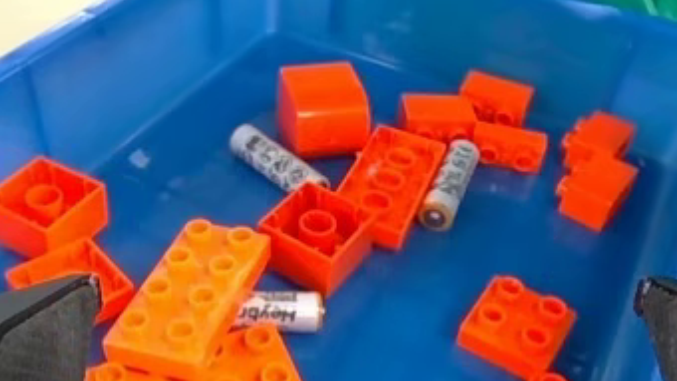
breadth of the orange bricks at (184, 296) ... 2.9 cm
